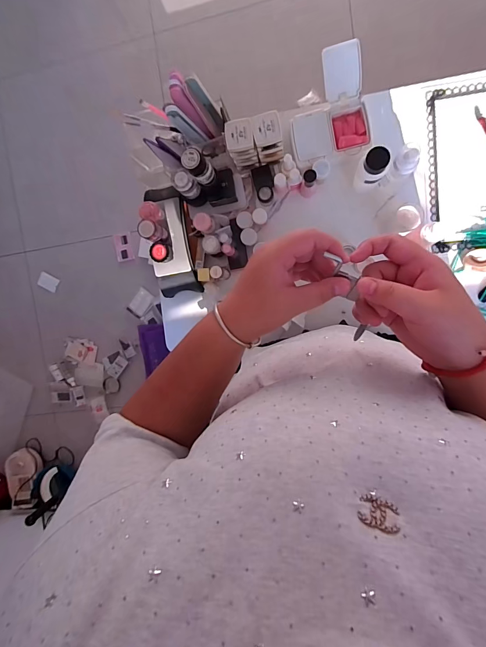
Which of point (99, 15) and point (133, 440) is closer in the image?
point (133, 440)

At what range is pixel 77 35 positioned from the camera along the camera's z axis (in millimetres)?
1605

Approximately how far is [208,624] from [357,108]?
719mm

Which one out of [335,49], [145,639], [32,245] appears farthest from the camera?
[32,245]

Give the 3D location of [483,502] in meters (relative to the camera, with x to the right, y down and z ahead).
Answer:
(0.145, 0.108, 0.200)

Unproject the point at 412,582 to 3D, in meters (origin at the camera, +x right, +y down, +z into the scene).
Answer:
(0.092, 0.141, 0.181)

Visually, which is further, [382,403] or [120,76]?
[120,76]

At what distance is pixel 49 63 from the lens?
153.8cm

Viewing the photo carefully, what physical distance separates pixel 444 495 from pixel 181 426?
25.7 centimetres

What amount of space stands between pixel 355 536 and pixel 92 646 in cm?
15.2

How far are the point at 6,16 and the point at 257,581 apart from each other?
2.191m

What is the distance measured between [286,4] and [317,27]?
0.145m

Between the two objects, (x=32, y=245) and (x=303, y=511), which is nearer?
(x=303, y=511)

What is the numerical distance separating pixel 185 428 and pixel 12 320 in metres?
1.585

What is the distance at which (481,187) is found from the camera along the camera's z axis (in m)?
0.594

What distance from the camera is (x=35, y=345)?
5.116ft

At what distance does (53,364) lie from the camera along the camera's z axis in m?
1.559

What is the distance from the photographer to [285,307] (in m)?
0.318

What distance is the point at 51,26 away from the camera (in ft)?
4.980

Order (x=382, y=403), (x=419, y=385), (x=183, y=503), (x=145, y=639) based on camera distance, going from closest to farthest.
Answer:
1. (x=145, y=639)
2. (x=183, y=503)
3. (x=382, y=403)
4. (x=419, y=385)

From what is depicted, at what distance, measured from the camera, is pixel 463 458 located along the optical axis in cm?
22.5

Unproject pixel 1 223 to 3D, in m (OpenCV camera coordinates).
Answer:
(-1.153, -0.479, 1.583)

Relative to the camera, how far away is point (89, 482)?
0.293 metres
